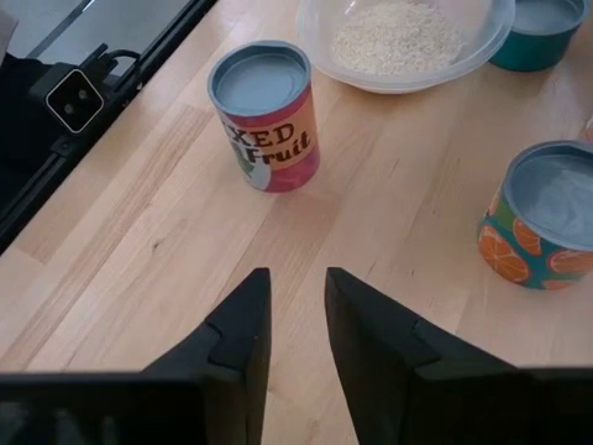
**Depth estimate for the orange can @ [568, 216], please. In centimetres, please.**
21 cm

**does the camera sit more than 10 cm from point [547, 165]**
yep

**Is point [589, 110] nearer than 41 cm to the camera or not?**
yep

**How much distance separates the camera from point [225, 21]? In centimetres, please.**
41 cm

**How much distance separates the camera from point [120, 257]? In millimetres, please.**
293 mm

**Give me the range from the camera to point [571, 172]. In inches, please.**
9 in

